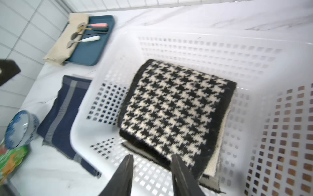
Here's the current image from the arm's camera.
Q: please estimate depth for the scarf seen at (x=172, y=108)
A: Around 0.215 metres
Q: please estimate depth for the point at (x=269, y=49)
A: Around 0.161 metres
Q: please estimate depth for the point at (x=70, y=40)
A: Around 0.496 metres
